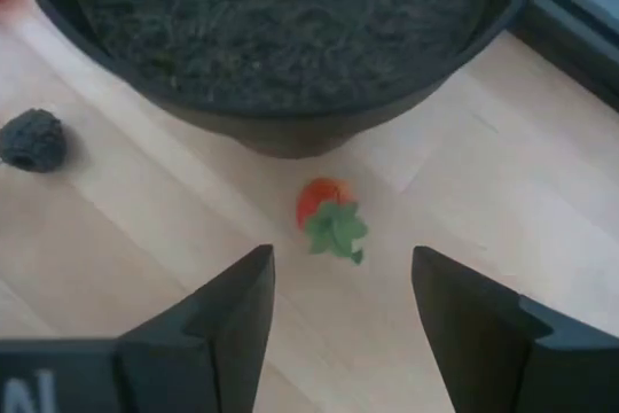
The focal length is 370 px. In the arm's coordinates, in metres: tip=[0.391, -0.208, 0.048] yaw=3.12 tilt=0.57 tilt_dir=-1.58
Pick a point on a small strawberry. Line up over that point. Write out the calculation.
Small strawberry: pixel (326, 212)
Spot straight below the gripper: (339, 276)
Gap right in the picture ≈ -0.007 m
Gap up in the picture ≈ 0.025 m
Picture right, in the arm's axes = (cos(yaw), sin(yaw)) = (cos(3.12), sin(3.12)) = (-1.000, 0.022)
Picture up, in the arm's axes = (-sin(yaw), cos(yaw)) = (-0.022, -1.000)
Move = gap right × picture right + gap up × picture up = -0.007 × (-1.000, 0.022) + 0.025 × (-0.022, -1.000) = (0.006, -0.025) m
New position = tip + move = (0.391, -0.208) + (0.006, -0.025) = (0.397, -0.233) m
Length of the move = √(0.006² + (-0.025)²) = 0.026 m
Already lined up (within 0.02 m)? 0.026 ≥ 0.02, so no
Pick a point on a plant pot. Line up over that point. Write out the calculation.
Plant pot: pixel (280, 69)
Spot straight below the gripper: (339, 276)
Gap right in the picture ≈ -0.019 m
Gap up in the picture ≈ 0.046 m
Picture right, in the arm's axes = (cos(yaw), sin(yaw)) = (cos(3.12), sin(3.12)) = (-1.000, 0.022)
Picture up, in the arm's axes = (-sin(yaw), cos(yaw)) = (-0.022, -1.000)
Move = gap right × picture right + gap up × picture up = -0.019 × (-1.000, 0.022) + 0.046 × (-0.022, -1.000) = (0.018, -0.046) m
New position = tip + move = (0.391, -0.208) + (0.018, -0.046) = (0.409, -0.254) m
Length of the move = √(0.018² + (-0.046)²) = 0.049 m
Already lined up (within 0.02 m)? 0.049 ≥ 0.02, so no
